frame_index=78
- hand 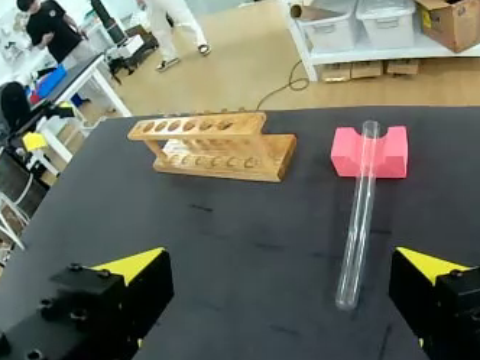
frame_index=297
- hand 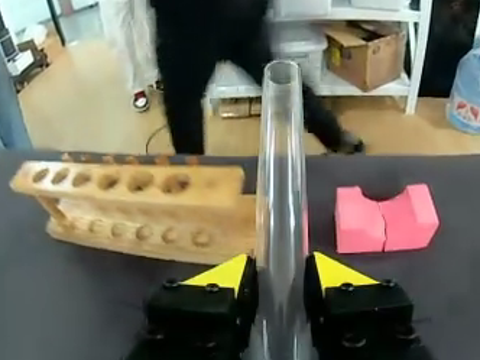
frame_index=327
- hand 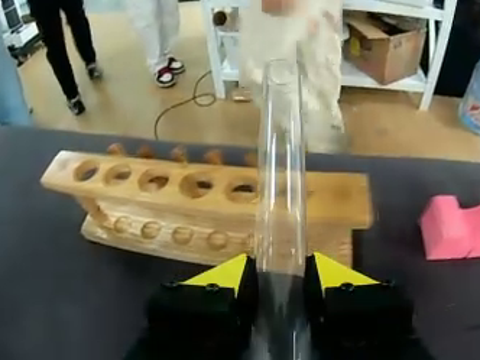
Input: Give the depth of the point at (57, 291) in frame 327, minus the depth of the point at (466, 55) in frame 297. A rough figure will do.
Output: -867 millimetres
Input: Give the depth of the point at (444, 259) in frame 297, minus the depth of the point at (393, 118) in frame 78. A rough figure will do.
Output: -134 millimetres
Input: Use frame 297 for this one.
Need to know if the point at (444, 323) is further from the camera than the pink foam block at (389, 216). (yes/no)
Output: no
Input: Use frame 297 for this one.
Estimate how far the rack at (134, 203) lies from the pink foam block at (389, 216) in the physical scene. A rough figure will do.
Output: 199 millimetres
